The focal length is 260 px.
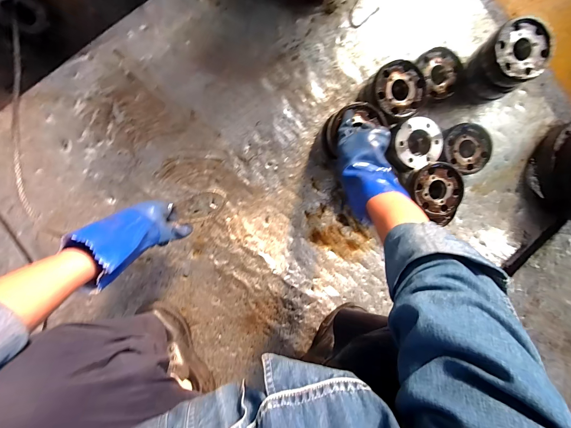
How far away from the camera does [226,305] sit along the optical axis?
0.61 meters

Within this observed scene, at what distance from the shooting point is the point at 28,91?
0.50 metres

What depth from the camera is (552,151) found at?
0.60 m

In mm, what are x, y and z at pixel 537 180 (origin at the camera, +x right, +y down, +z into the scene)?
(614, -81, 633)

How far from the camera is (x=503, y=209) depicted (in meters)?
0.65

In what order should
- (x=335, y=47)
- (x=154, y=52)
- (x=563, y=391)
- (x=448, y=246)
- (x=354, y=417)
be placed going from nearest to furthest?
1. (x=354, y=417)
2. (x=448, y=246)
3. (x=154, y=52)
4. (x=335, y=47)
5. (x=563, y=391)

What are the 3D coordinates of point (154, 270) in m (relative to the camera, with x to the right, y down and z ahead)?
(-0.288, 0.125, 0.577)

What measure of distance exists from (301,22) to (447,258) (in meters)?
0.57

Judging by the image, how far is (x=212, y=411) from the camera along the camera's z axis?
0.780 feet

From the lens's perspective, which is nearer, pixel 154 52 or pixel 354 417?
pixel 354 417

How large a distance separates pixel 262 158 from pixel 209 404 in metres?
0.46

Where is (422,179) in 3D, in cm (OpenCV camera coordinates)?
(30.3, -7.7, 57.3)

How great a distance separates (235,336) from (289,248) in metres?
0.25

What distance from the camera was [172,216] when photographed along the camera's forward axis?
0.48m

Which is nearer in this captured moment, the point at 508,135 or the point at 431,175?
the point at 431,175

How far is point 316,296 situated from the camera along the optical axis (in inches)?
24.77

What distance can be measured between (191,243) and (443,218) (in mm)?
588

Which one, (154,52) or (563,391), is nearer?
(154,52)

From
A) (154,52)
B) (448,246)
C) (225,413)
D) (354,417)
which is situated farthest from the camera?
(154,52)

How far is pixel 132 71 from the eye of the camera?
0.53 m

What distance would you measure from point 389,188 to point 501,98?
473 millimetres

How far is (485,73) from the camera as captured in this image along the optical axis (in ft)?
1.79

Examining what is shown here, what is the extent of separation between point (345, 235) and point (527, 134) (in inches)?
19.78
